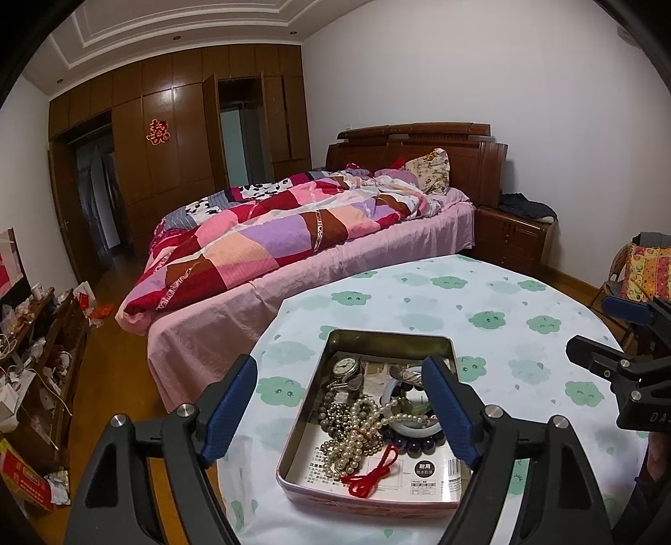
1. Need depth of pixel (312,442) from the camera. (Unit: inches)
8.5
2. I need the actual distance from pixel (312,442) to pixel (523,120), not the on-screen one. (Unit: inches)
83.3
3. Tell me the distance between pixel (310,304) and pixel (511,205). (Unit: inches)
65.2
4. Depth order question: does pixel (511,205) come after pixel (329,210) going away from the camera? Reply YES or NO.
YES
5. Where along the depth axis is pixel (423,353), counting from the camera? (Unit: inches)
11.8
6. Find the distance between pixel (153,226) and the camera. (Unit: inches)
96.2
